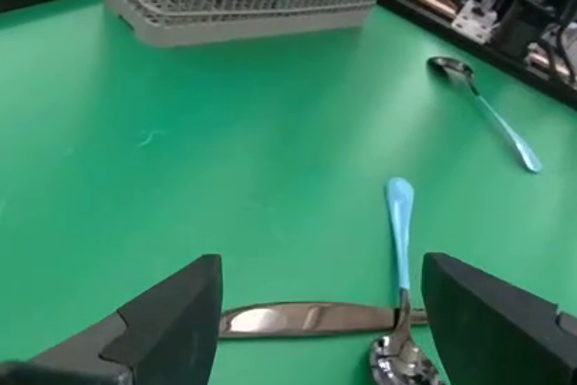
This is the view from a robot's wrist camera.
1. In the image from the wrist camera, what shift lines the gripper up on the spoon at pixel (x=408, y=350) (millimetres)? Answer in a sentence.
Shift 50 millimeters right and 91 millimeters down.
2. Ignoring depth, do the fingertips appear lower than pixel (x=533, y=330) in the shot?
No.
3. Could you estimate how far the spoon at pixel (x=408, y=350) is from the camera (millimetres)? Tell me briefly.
Looks like 223 millimeters.
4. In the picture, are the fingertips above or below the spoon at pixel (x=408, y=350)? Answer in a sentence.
The fingertips appear above the spoon at pixel (x=408, y=350) in the picture.
